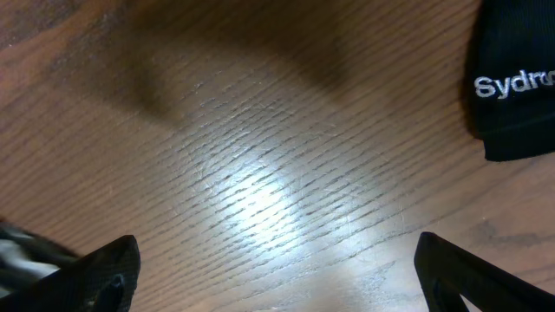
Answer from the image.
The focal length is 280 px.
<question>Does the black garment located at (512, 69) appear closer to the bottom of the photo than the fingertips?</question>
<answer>no</answer>
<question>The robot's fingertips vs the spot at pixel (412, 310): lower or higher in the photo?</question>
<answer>higher</answer>
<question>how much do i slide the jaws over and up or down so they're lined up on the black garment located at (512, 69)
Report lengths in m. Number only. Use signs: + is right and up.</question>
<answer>[0.100, 0.055]</answer>
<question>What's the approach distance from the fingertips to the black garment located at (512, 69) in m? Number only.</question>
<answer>0.051</answer>
